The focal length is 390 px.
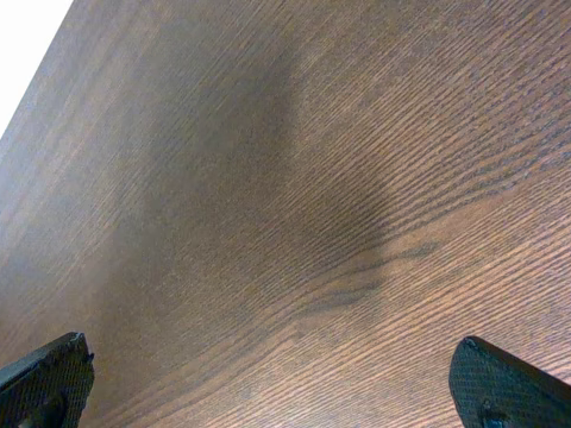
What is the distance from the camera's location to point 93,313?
365 millimetres

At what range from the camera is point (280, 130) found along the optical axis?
0.256 m

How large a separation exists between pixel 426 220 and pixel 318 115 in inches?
3.61

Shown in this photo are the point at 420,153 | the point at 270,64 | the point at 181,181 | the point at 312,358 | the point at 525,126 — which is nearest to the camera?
the point at 525,126

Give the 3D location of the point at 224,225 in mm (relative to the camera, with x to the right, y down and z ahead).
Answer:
(-45, 8, 280)

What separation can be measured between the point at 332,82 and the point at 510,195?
0.386 feet

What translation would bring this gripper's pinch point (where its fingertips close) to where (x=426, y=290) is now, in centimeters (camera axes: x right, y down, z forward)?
(7.7, 0.5, 10.9)

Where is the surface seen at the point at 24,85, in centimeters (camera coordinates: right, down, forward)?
(-32.0, -15.8, 45.6)

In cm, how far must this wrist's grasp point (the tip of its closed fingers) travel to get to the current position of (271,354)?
16.9

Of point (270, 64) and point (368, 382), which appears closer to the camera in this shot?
point (368, 382)

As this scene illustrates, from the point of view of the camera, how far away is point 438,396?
0.198 m

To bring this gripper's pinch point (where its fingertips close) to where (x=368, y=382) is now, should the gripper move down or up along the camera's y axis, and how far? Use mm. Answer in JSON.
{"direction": "down", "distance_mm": 60}

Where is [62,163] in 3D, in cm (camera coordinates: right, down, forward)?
(-24.2, -5.5, 40.7)

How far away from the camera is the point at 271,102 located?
26.1 cm

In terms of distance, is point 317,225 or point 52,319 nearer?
point 317,225

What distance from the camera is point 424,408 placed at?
20.2 centimetres

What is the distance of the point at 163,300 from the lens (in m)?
0.312

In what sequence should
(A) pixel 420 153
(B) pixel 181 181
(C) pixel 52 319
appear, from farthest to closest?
(C) pixel 52 319 > (B) pixel 181 181 > (A) pixel 420 153

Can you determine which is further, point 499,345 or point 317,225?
point 317,225

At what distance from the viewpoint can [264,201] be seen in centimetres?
26.1

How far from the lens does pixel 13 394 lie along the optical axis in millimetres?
65

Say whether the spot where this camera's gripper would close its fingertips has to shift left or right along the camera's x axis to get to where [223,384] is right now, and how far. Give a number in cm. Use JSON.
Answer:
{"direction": "left", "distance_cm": 4.1}

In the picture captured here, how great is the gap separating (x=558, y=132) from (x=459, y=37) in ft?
0.221

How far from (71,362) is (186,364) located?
9.00 inches

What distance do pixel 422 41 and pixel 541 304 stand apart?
0.472 ft

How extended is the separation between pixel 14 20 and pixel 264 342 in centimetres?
42.3

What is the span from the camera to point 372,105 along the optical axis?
0.223m
